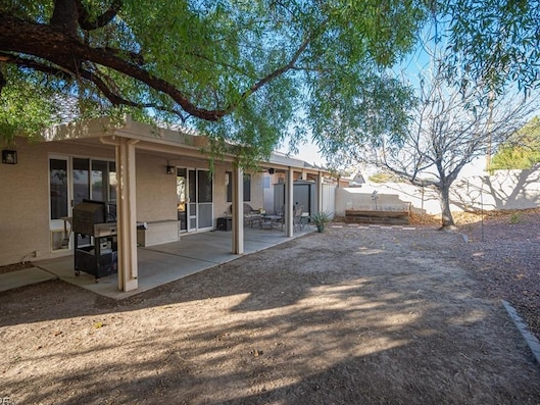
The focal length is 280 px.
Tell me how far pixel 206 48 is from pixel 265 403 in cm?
330

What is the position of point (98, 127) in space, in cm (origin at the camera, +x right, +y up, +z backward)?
(-251, 111, -411)

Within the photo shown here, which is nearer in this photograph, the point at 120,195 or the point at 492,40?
the point at 492,40

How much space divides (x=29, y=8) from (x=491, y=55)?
5.51 m

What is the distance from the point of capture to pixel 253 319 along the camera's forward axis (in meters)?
3.51

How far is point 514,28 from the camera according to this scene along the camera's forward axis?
212 cm

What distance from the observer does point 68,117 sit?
5.95 meters

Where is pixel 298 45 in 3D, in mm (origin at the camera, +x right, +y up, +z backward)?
(463, 2513, -4351)

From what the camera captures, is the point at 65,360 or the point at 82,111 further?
the point at 82,111

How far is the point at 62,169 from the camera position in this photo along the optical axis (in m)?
6.41

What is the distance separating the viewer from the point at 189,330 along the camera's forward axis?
328cm

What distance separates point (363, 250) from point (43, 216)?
7.49m

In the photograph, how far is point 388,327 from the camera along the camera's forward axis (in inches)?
127

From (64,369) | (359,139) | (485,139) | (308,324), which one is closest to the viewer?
(64,369)

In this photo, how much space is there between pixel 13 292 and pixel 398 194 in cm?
1419

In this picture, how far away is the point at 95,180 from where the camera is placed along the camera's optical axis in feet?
22.9

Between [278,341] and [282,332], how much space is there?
197 mm

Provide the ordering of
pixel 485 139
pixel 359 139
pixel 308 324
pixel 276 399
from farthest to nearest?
1. pixel 485 139
2. pixel 359 139
3. pixel 308 324
4. pixel 276 399

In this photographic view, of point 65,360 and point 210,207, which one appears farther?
point 210,207

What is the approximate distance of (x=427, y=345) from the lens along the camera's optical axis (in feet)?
9.31

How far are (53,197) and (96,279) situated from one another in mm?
2649

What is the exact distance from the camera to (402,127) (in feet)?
15.8

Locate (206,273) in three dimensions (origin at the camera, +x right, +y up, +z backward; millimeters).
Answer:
(-1220, -1385, -5431)
